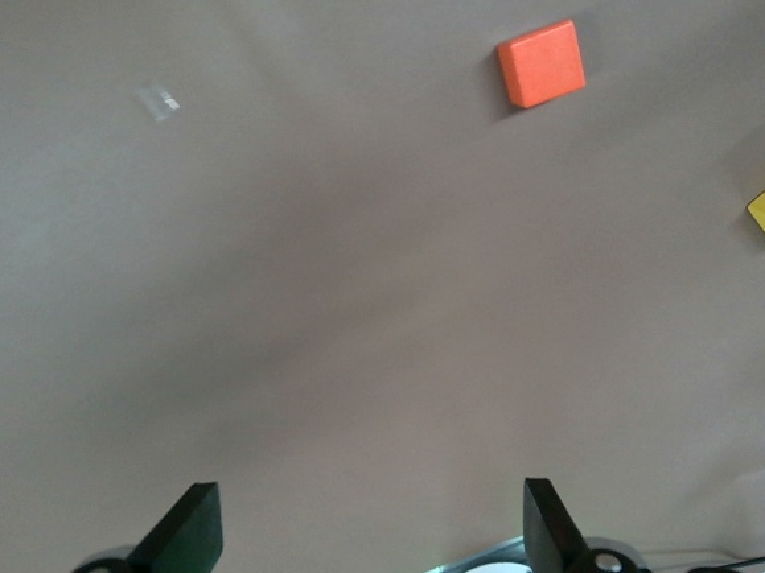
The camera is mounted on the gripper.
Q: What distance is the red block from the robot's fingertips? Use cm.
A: ~34.1 cm
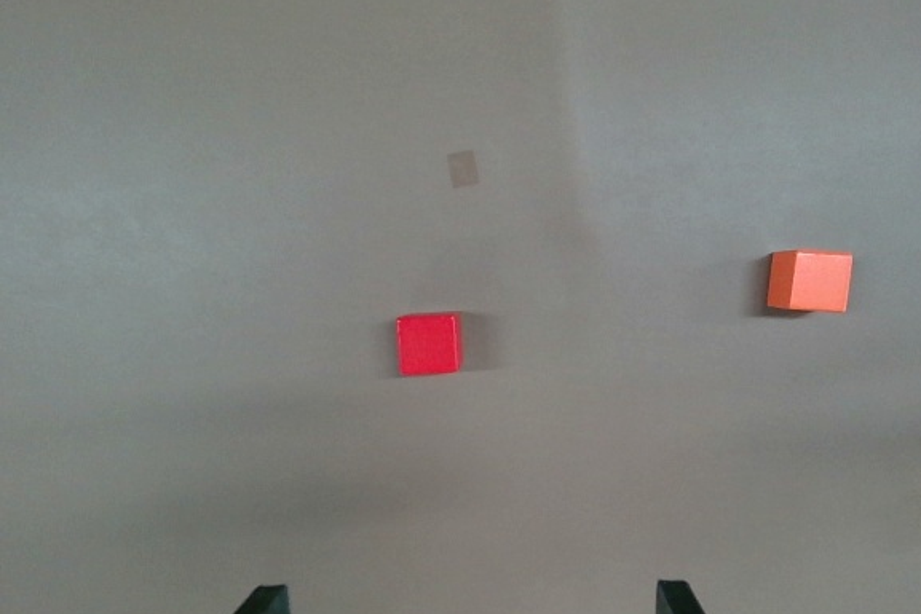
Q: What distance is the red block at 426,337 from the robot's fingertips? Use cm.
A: ~36.5 cm
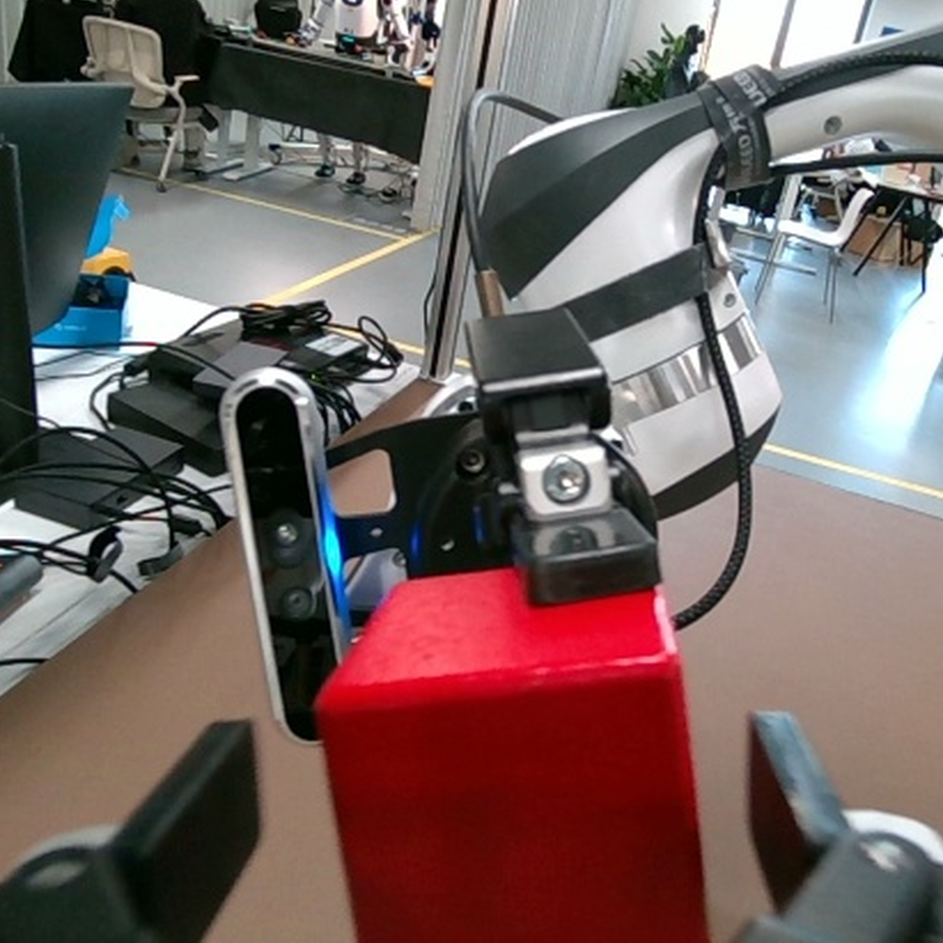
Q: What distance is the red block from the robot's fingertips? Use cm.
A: ~2.6 cm
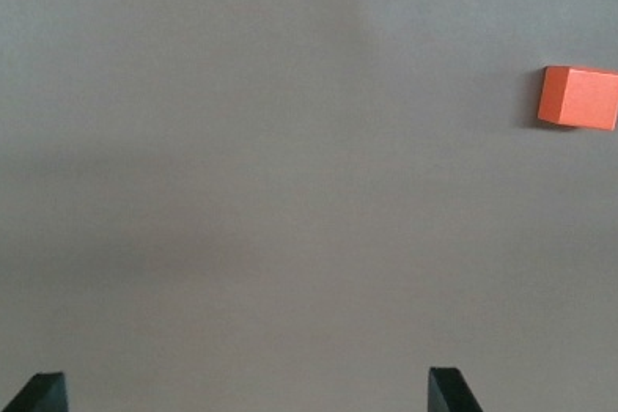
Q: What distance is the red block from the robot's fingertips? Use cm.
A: ~44.1 cm
